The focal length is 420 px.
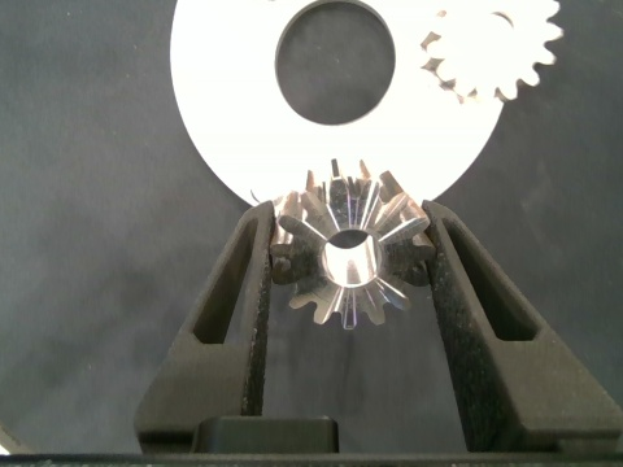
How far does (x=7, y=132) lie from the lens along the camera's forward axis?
0.198m

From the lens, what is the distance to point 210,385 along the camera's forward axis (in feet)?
0.222

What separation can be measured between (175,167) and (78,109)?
53 millimetres

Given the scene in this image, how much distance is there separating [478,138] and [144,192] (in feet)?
0.491

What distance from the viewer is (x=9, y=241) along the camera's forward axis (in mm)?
210

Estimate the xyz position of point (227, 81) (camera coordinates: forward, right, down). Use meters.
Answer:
(0.179, -0.036, -0.065)

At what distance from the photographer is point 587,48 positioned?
0.167 metres

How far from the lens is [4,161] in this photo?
0.661ft

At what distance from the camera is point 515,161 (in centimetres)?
17.8

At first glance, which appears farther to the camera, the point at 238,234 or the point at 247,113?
the point at 247,113

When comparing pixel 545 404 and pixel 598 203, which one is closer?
pixel 545 404

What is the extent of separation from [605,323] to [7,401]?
0.309 m

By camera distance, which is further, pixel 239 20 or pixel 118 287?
pixel 118 287

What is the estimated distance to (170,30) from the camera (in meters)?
0.180

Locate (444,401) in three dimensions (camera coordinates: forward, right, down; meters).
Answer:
(0.205, 0.065, 0.082)

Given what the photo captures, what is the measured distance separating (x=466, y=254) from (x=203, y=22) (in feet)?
0.477

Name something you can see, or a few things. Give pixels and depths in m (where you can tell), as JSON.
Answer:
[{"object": "white disc plate", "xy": [225, 117], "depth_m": 0.182}, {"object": "larger gear", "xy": [347, 247]}]

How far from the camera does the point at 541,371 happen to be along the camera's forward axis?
0.230 ft
